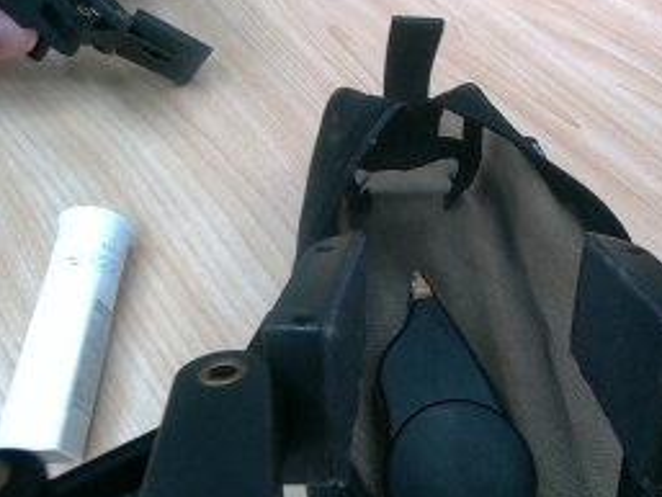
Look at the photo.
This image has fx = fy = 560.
Q1. Does the camera see the spot at <225, 168> from a shorter distance than the spot at <91, 310>?
A1. No

Q2. Does the camera see the spot at <526, 109> from a shorter distance than the spot at <457, 140>?
A2. No

Q3. how far is the spot at <106, 155> from the spot at <91, 310> in real life
(Unit: meters) Round it. Leave out the unit.
A3. 0.10

Q4. Let me check the distance from the spot at <457, 140> to the spot at <230, 135>. (Unit: meters) Round it. Leave out the unit.
A4. 0.11

Q5. Estimate how far from the lens the spot at <1, 225> is. (Unit: meters) Round it. Leave out the unit.
A5. 0.26

